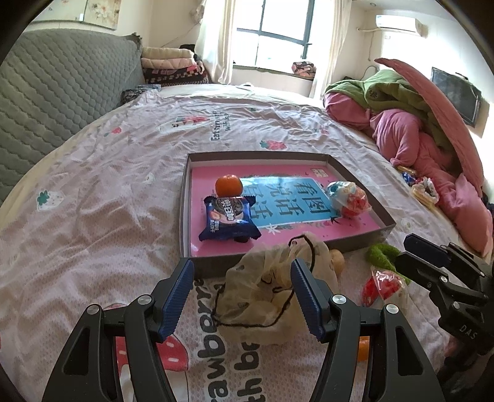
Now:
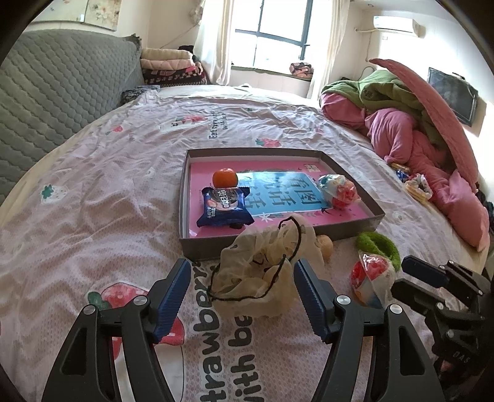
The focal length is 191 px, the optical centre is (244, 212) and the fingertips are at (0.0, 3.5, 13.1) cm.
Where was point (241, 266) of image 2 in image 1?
[248, 289]
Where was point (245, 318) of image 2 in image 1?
[253, 344]
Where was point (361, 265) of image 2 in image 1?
[374, 282]
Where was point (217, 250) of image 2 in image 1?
[221, 267]
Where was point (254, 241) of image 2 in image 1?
[263, 261]
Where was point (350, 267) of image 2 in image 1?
[362, 283]
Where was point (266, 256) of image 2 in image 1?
[275, 276]
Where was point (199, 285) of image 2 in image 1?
[203, 308]
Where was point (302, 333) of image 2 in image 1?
[310, 353]
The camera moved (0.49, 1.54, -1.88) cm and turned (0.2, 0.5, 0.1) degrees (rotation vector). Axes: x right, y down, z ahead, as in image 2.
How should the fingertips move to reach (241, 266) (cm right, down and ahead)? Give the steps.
Match in image 1: (248, 289)
Lens distortion: too large to triangulate
Depth by eye: about 16.7 cm
Right of the camera: about -0.2 cm
Down from the camera: about 4.9 cm
From the fingertips = (right, down, depth) - fingertips = (-0.2, 4.9, 16.7) - (0.0, 3.5, 13.1) = (-0.2, 1.4, 3.6) cm
If I closed now, would that point be between the fingertips? no
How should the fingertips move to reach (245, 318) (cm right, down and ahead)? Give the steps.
Match in image 1: (253, 344)
Lens distortion: too large to triangulate
Depth by eye: about 15.6 cm
Right of the camera: about 0.2 cm
Down from the camera: about 9.7 cm
From the fingertips = (right, down, depth) - fingertips = (0.2, 9.7, 15.6) - (0.0, 3.5, 13.1) = (0.2, 6.2, 2.5) cm
If I closed now, would that point be between the fingertips? no
